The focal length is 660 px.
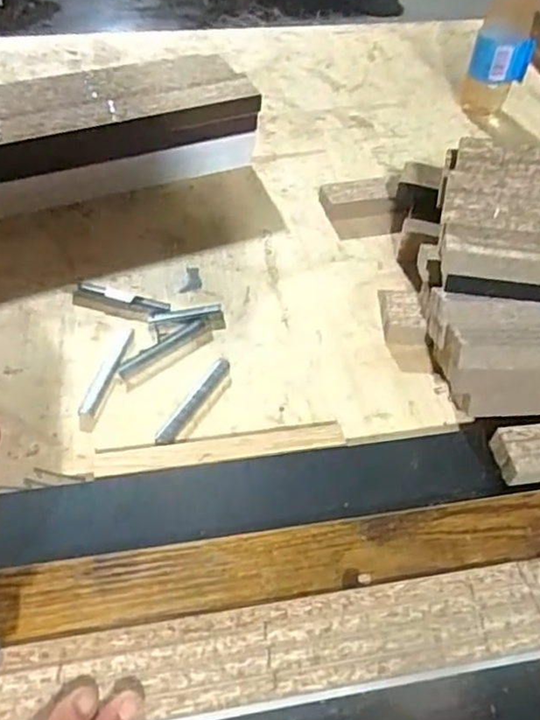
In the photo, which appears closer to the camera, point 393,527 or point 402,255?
point 393,527

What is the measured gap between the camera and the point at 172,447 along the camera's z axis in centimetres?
48.0

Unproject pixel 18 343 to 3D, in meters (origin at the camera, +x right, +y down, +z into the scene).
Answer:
(-0.212, -0.014, 0.546)

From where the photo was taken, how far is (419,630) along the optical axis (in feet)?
1.250

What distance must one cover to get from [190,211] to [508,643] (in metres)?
0.478

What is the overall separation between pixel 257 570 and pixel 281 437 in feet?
0.385

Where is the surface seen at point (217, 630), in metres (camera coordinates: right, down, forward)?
(-0.030, 0.151, 0.371)

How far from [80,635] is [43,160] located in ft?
1.480

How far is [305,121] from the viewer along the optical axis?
0.834m

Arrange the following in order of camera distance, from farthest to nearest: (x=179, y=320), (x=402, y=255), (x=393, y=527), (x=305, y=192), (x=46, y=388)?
(x=305, y=192), (x=402, y=255), (x=179, y=320), (x=46, y=388), (x=393, y=527)

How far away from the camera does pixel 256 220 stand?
26.38 inches

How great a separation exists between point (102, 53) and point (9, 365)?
568mm

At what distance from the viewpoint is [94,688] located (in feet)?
1.129

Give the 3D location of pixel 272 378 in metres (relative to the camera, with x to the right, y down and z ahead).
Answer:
(0.002, 0.015, 0.537)

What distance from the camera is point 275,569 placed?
15.82 inches

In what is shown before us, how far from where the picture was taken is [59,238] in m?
0.633

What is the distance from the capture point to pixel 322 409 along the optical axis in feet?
1.700

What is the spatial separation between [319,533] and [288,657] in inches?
3.13

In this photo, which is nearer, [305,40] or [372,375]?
[372,375]

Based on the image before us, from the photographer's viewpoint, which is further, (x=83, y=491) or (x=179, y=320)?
(x=179, y=320)

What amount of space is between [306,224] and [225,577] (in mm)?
395

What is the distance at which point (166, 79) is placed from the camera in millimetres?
685

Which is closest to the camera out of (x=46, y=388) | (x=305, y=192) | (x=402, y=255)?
(x=46, y=388)
